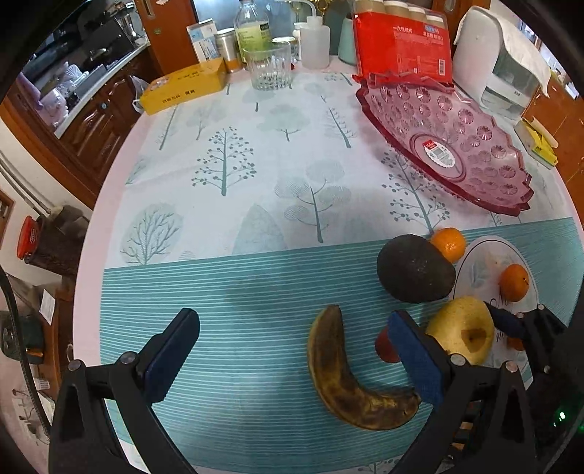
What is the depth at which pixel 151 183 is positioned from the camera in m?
0.27

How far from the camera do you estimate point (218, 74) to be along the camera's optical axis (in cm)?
32.2

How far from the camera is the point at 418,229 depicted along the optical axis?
0.710ft

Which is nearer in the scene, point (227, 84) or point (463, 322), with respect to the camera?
point (463, 322)

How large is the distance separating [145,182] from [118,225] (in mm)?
75

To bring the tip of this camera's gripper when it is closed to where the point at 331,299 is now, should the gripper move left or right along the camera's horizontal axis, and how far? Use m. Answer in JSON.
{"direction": "right", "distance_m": 0.037}

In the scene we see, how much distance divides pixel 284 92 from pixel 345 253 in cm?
30.9

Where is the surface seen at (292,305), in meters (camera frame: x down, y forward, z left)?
(0.052, 0.196, -0.001)

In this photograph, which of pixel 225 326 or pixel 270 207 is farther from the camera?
pixel 270 207

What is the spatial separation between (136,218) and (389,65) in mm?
494

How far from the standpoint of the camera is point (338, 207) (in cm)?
23.1

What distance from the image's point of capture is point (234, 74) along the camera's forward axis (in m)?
0.38

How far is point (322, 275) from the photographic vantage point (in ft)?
0.67

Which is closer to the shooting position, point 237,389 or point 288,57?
point 237,389

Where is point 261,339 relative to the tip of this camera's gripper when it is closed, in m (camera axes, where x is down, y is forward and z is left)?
(0.047, 0.056, 0.026)

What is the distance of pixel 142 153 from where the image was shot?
0.30 metres

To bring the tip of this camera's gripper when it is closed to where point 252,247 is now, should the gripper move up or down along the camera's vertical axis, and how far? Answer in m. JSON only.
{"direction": "up", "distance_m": 0.035}

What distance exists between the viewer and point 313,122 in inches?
11.34

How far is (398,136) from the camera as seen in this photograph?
0.26 metres

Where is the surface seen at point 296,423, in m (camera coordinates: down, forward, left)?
(0.157, 0.154, -0.005)

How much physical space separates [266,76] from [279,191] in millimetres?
247

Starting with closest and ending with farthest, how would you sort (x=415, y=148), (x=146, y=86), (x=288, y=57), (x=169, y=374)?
(x=169, y=374), (x=415, y=148), (x=288, y=57), (x=146, y=86)

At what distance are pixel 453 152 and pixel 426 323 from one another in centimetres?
26.7

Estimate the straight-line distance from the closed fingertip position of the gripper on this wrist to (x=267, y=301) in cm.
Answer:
7.3

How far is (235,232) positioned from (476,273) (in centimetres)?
27.7

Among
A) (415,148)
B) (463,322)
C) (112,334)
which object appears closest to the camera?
(463,322)

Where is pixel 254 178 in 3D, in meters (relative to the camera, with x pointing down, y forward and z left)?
(-0.081, 0.253, 0.043)
